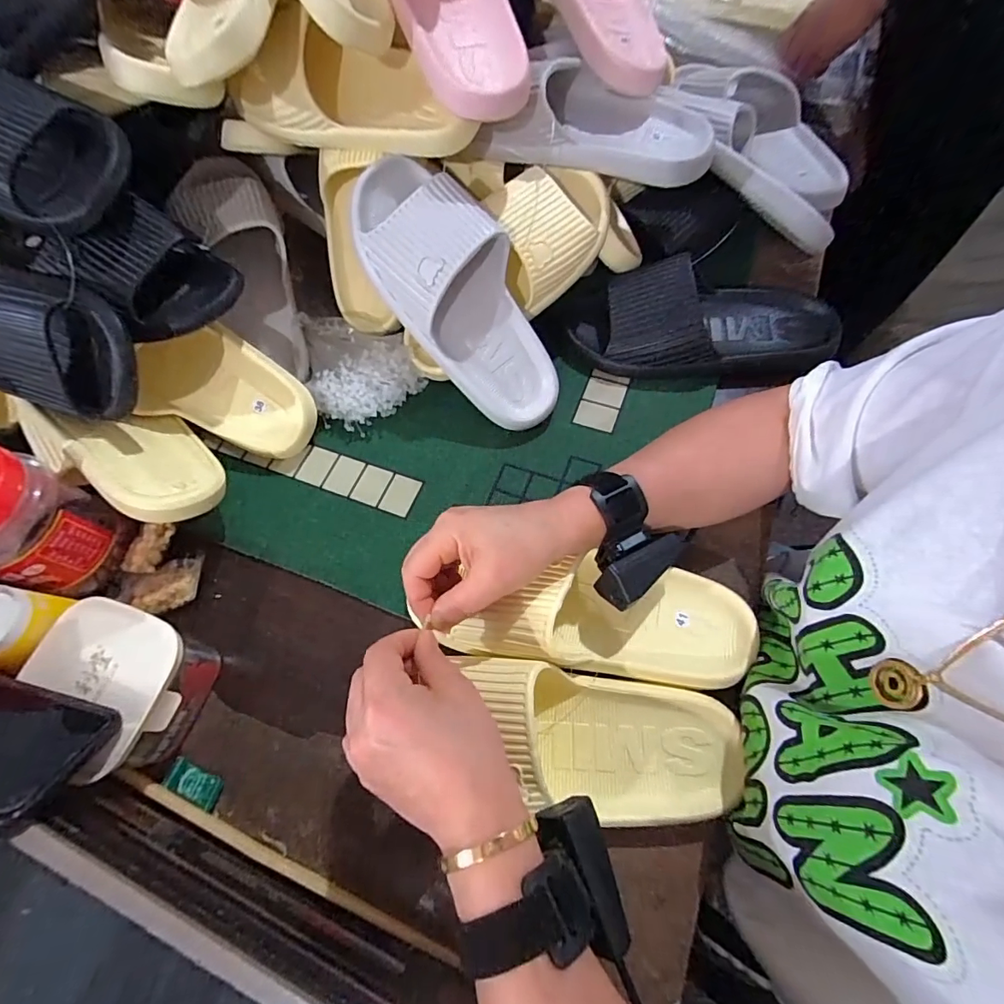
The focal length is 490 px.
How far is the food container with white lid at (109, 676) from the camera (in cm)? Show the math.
Opposite edges: (169, 624), (73, 784)
Real size across the line of sight: about 14.2 cm
Size in the image = sqrt((169 - 73)^2 + (784 - 624)^2) = 187 px
Depth = focal length * real size / size in the image = 490 * 14.2 / 187 = 37.2 cm
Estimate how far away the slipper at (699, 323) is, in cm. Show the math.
Opposite edges: (567, 325), (840, 325)
Real size across the line of sight: about 27.7 cm
Size in the image = 840 - 567 = 273 px
Depth = focal length * real size / size in the image = 490 * 27.7 / 273 = 49.7 cm
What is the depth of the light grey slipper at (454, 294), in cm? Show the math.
Opposite edges: (367, 167), (552, 408)
Real size across the line of sight: about 27.3 cm
Size in the image = sqrt((552 - 367)^2 + (408 - 167)^2) = 304 px
Depth = focal length * real size / size in the image = 490 * 27.3 / 304 = 44.0 cm
